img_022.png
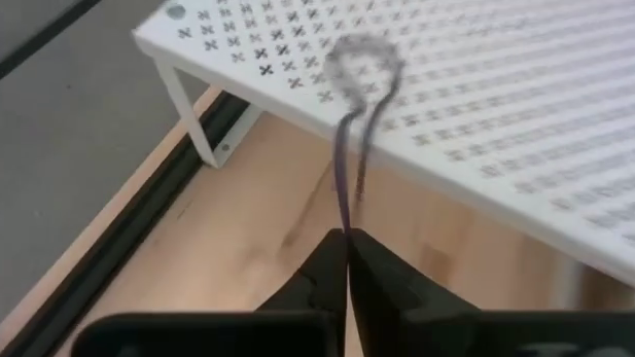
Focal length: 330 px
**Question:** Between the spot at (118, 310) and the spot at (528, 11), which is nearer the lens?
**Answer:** the spot at (528, 11)

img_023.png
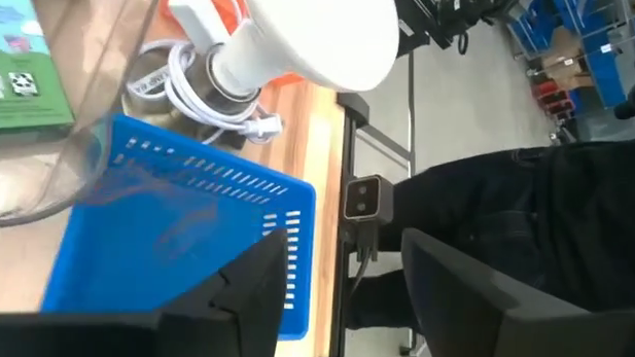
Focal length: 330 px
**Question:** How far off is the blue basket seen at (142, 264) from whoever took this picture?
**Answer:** 22.0 centimetres

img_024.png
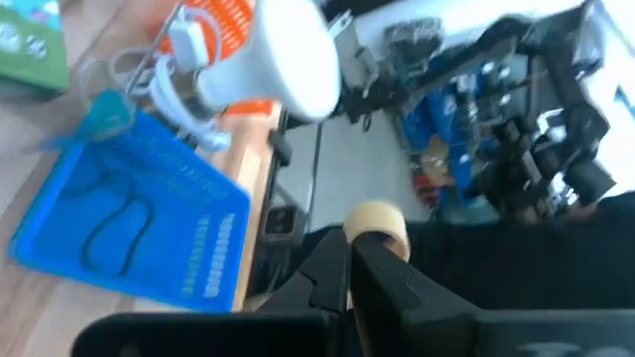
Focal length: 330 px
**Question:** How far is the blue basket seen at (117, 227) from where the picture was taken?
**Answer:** 25.5 centimetres

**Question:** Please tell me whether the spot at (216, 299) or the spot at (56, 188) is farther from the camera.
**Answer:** the spot at (216, 299)

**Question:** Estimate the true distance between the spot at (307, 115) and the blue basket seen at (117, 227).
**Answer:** 17.0 centimetres

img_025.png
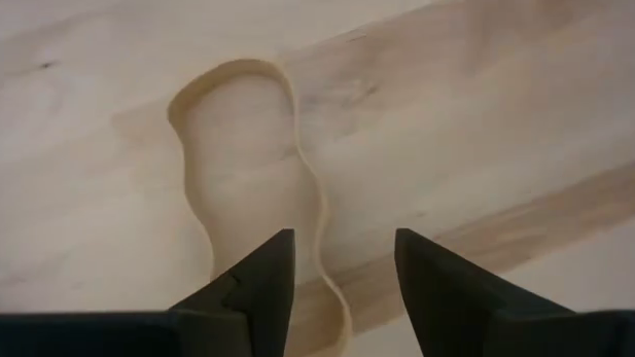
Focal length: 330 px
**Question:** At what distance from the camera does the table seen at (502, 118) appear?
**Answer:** 15.8 centimetres

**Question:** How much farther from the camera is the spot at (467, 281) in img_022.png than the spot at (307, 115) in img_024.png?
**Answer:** 3.7 centimetres

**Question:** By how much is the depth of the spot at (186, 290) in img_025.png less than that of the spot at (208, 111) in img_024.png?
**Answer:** 12.3 centimetres

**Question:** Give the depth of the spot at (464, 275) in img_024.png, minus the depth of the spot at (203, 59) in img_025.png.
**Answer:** 45.2 centimetres

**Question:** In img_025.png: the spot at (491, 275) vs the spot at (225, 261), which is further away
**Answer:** the spot at (225, 261)

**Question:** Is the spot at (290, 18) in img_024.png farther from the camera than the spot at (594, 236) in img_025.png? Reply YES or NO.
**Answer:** YES

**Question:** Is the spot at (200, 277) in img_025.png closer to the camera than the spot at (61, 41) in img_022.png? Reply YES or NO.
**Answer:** YES

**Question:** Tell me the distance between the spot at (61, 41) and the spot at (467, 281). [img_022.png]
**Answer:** 186.0 centimetres

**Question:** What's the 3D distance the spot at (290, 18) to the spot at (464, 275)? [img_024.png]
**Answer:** 55.4 centimetres

